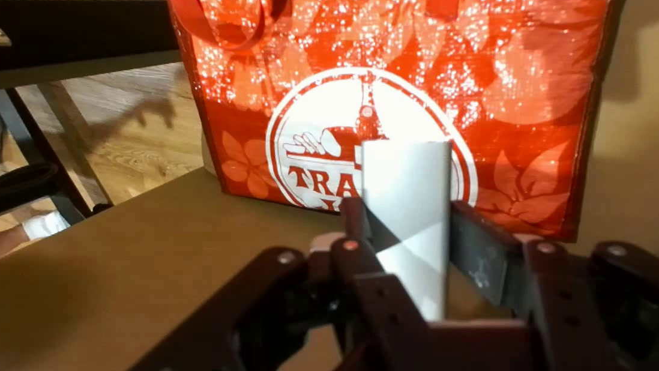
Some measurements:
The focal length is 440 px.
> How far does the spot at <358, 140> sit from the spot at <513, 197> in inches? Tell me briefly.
The distance is about 4.4 inches.
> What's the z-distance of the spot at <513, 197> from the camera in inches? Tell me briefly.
The depth is 11.6 inches.
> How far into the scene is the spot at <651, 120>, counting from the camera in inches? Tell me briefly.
Looks like 10.2 inches.
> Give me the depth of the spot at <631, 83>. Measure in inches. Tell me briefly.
Looks like 10.0 inches.
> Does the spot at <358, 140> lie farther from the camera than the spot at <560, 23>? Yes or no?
Yes
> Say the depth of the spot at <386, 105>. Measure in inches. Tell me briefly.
Somewhere near 11.5 inches.
